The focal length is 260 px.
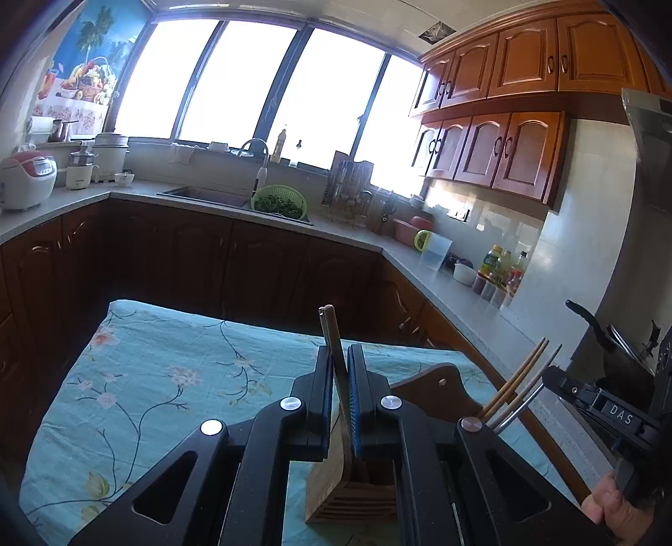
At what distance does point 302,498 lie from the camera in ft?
0.67

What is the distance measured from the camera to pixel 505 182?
91.0cm

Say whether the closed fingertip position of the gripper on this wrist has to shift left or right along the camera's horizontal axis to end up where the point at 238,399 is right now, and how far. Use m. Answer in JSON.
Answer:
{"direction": "left", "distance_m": 0.132}

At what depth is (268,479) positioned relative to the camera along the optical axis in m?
0.05

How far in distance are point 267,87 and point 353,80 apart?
592 millimetres

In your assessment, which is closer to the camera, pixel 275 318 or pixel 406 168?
pixel 275 318

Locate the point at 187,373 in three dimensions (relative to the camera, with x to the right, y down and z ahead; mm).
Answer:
(-211, 122, 305)

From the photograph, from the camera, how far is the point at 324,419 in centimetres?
7.6

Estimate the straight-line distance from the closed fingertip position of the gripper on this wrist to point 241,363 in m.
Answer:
0.29

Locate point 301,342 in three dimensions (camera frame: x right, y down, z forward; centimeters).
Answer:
(-6.7, 10.2, 46.0)

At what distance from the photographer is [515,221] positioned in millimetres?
1189

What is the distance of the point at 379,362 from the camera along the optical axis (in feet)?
1.57

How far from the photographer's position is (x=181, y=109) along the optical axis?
50.03 inches

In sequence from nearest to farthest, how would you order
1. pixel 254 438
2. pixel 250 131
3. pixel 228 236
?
pixel 254 438
pixel 228 236
pixel 250 131

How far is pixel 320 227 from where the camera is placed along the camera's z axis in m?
1.28

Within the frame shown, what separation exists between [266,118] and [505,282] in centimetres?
172.0

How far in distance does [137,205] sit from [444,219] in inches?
75.75

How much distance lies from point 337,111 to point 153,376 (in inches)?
70.51

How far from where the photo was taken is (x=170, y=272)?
109.5 cm

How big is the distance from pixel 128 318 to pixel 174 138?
1.71 meters

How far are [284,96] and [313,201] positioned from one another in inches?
30.91

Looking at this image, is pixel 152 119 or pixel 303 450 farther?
pixel 152 119

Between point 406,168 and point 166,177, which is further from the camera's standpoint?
point 406,168

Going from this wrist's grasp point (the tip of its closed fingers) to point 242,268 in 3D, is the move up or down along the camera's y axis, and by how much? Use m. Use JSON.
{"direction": "up", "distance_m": 0.122}

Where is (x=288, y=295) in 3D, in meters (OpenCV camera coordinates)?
(-0.252, 0.043, 1.283)

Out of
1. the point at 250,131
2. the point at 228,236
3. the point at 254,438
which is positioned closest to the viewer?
the point at 254,438

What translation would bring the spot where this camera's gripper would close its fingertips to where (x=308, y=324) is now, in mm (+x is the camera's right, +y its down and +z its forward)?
(-163, 169, 1238)
